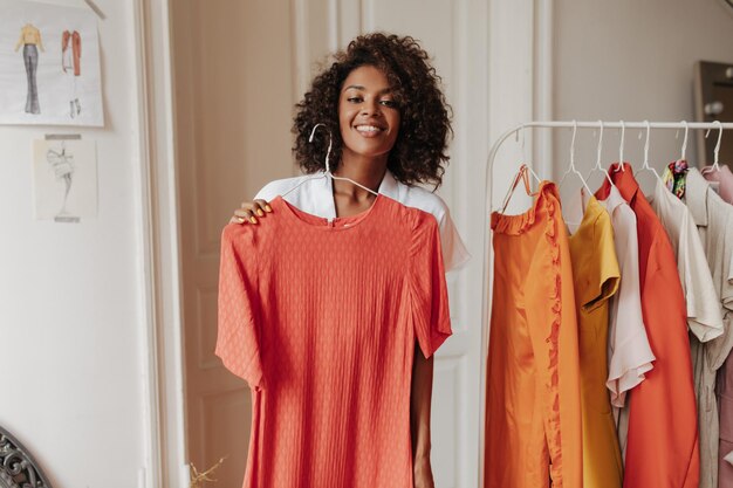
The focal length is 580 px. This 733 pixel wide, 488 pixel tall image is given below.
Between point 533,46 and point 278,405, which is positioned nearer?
point 278,405

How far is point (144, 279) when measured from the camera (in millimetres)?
1440

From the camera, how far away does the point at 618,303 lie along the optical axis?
1.29 m

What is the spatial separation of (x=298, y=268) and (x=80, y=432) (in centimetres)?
80

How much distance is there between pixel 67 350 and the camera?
141cm

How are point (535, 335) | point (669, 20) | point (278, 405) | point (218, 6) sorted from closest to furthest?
point (278, 405)
point (535, 335)
point (218, 6)
point (669, 20)

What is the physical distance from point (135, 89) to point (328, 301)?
29.9 inches

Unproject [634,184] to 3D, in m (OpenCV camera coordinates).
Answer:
(0.62, -0.14, 1.35)

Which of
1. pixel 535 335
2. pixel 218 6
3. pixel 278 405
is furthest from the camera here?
pixel 218 6

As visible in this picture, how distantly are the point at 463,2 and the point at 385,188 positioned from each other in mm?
1212

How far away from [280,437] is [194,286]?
80 cm

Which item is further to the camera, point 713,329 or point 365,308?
point 713,329

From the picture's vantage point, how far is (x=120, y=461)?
1.47 metres

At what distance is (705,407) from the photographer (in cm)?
134

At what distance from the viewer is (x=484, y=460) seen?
55.5 inches

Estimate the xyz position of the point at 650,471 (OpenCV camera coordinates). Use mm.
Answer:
(613, 490, 1261)

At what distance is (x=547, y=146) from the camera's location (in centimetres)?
200

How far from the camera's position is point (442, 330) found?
43.3 inches

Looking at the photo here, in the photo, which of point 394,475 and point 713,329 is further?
point 713,329

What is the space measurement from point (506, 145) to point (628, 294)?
90cm

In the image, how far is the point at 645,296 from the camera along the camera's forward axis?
128cm

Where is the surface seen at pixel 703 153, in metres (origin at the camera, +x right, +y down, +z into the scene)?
(1.28, -0.34, 2.23)

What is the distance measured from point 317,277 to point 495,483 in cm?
73
